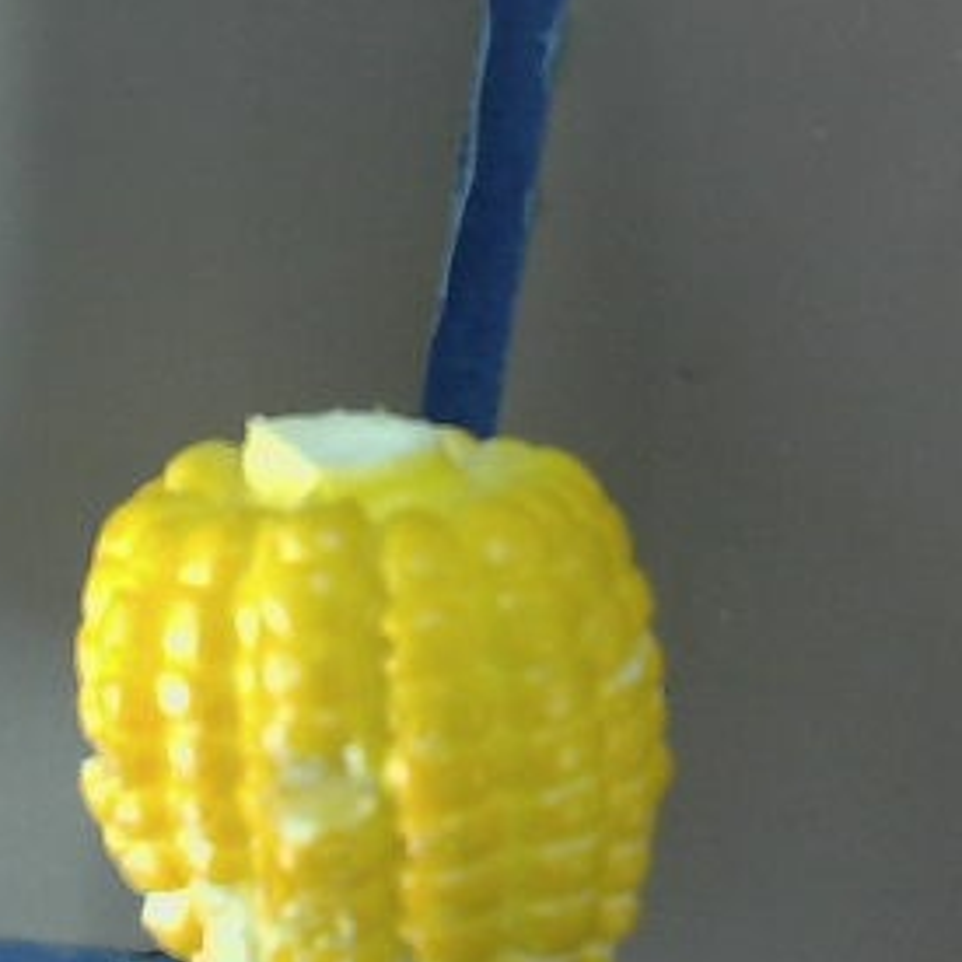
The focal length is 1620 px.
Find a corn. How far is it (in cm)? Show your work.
Pixel: (365, 655)
Endpoints: (103, 832), (648, 832)
Size in pixels = 648 - 103 = 545 px
True size ~ 4.4 cm
Distance = focal length * true size / size in pixels = 1620 * 4.4 / 545 = 13.1 cm
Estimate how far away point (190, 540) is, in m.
0.131
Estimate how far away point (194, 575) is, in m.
0.129
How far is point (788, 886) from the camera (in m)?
0.217
